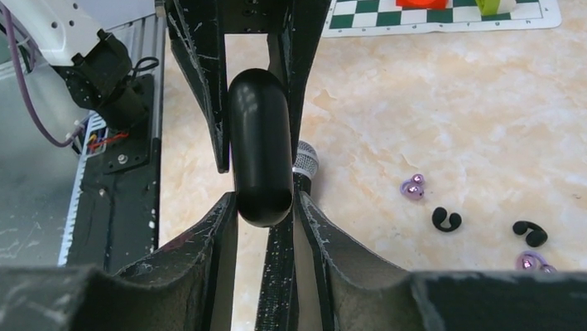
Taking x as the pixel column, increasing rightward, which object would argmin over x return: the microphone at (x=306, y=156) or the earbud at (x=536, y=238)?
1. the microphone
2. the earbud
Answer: 1
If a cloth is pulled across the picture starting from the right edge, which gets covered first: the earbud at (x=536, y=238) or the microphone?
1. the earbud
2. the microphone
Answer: 1
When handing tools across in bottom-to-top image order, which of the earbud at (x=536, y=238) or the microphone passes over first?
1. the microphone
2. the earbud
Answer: 2
